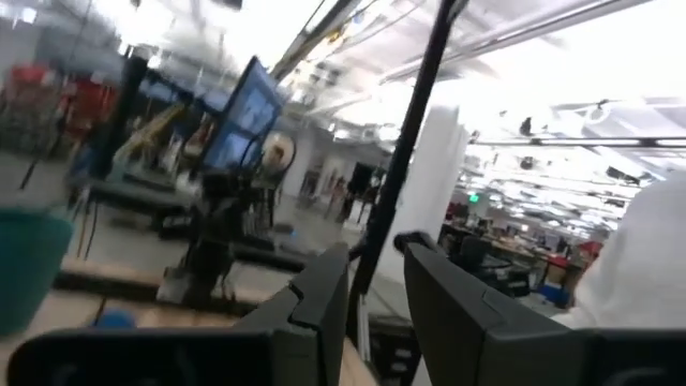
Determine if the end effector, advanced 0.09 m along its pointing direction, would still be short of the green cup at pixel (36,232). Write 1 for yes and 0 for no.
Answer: 1
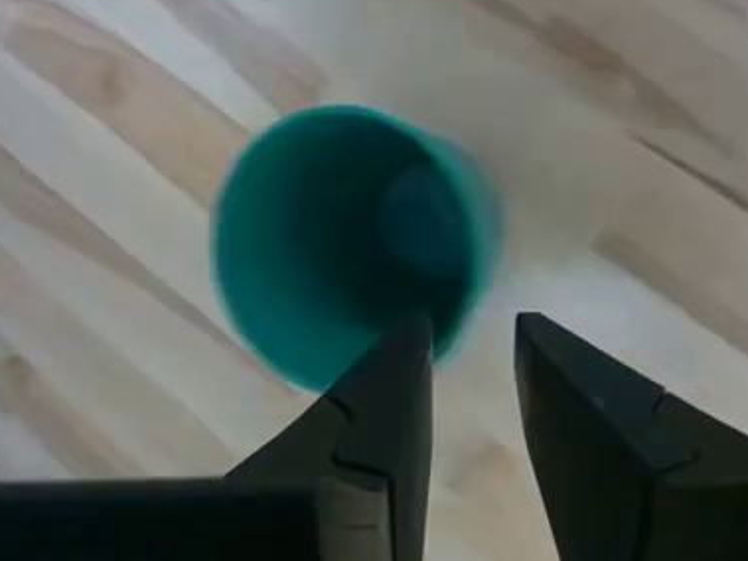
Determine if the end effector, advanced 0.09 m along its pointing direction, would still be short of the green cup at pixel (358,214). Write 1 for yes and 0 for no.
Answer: 1
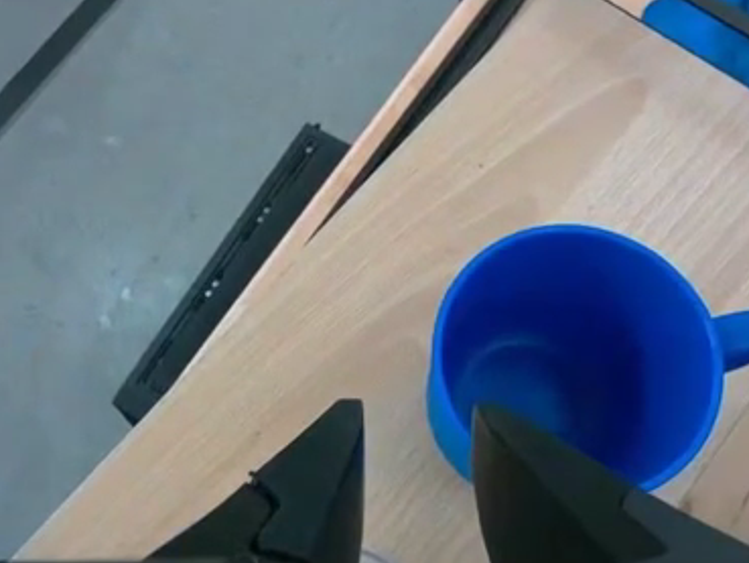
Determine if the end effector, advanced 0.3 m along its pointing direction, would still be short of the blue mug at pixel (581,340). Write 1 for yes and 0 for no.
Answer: 0
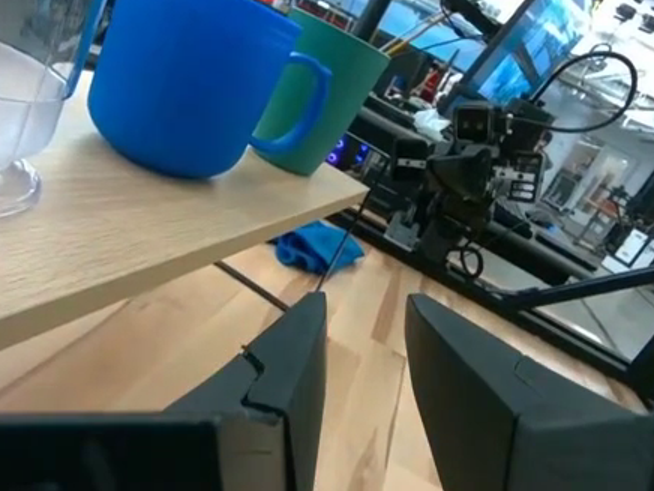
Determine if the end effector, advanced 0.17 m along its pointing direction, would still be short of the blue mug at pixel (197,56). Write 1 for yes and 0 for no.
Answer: 0
